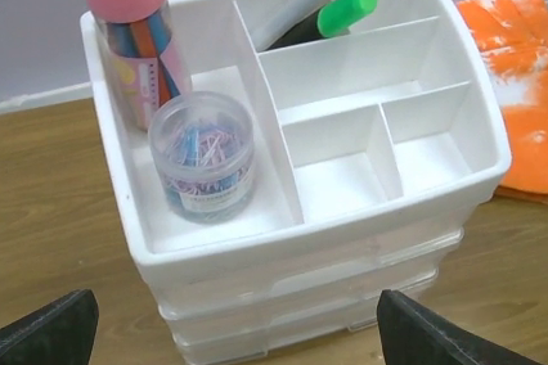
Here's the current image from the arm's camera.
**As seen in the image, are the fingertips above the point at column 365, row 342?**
Yes.

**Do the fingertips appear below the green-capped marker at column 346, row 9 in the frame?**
Yes.

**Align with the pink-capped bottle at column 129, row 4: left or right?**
Left.

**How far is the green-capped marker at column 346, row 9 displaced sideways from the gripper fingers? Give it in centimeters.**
Right 6.0 cm.

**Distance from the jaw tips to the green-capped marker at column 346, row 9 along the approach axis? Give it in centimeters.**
21.3 cm.

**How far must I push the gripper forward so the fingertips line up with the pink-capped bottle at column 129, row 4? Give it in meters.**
0.175 m.

